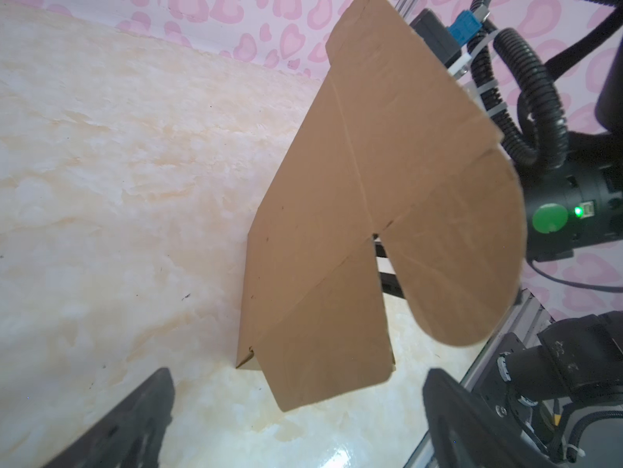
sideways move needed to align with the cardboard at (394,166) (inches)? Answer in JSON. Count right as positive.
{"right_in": 1.5}
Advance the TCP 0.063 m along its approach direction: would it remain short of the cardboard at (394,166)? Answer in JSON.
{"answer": false}
